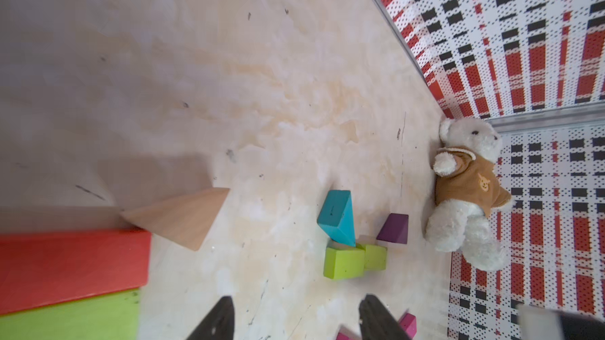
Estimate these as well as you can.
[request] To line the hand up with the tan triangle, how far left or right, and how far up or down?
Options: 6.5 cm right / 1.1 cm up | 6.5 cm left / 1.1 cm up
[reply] 6.5 cm left / 1.1 cm up
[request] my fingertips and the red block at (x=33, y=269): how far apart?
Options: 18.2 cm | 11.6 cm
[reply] 11.6 cm
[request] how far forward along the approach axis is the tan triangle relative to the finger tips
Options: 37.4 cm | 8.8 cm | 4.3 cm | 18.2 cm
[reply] 4.3 cm
